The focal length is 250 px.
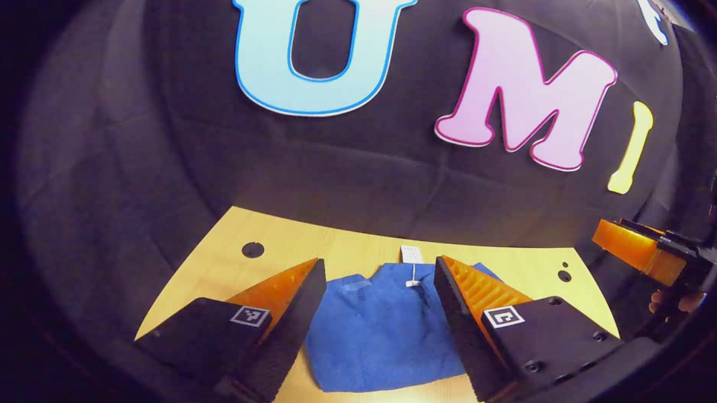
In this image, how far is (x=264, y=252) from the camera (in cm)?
54.8

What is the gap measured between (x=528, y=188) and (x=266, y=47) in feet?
2.116

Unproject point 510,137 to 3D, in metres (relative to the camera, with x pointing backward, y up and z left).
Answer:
(-0.389, 0.136, -0.293)

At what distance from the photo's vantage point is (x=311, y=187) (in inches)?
22.23

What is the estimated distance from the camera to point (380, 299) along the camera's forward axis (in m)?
0.462

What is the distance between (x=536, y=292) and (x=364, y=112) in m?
0.648

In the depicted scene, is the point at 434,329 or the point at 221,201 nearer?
the point at 434,329

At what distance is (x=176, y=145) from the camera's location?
539mm

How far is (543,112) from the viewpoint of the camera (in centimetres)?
33.4

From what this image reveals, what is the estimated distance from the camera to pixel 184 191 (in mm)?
648

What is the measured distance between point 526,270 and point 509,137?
42.9cm

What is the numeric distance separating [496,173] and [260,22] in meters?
0.595

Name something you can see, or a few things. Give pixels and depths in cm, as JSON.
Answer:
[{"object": "garment", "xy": [379, 329], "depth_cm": 39.1}]

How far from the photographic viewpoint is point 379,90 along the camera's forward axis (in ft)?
1.274

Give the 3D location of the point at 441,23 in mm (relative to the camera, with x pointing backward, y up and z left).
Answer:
(-291, 344, -136)

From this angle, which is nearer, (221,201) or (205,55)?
(205,55)

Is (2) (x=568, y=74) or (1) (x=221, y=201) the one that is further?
(1) (x=221, y=201)

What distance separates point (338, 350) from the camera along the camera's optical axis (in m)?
0.331
